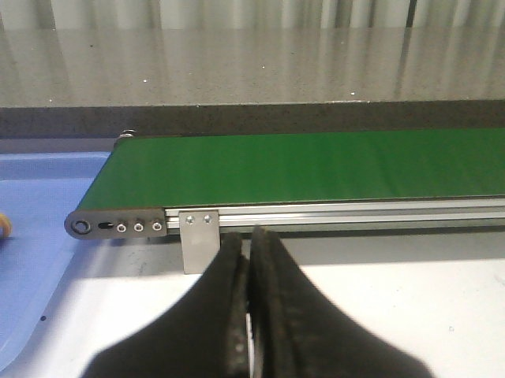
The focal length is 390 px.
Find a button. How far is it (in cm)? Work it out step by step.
Location: (4, 226)
Endpoints: (6, 216), (6, 237)
Span in the image = 237 - 216 = 21 px
Real span ≈ 2.2 cm
Distance from the camera = focal length * real span / span in the image = 390 * 2.2 / 21 = 40.9 cm
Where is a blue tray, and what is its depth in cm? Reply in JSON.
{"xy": [39, 205], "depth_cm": 45.5}
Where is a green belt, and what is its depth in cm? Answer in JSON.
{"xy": [316, 162], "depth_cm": 39.6}
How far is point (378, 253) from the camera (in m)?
0.38
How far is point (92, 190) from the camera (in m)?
0.35
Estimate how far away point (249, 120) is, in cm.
50.2
